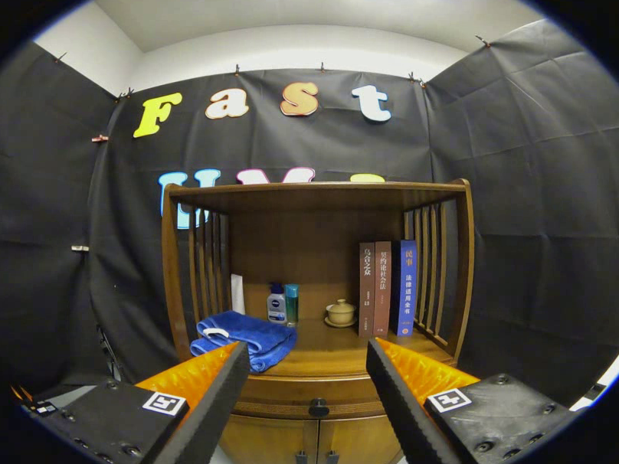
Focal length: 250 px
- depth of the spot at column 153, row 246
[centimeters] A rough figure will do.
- 101cm.
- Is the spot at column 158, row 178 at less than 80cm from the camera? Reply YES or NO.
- NO.
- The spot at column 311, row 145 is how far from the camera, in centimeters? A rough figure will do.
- 109cm.
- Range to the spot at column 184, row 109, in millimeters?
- 1072mm.
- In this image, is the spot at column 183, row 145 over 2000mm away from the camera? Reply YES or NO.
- NO.
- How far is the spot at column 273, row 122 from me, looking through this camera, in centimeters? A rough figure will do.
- 109cm.
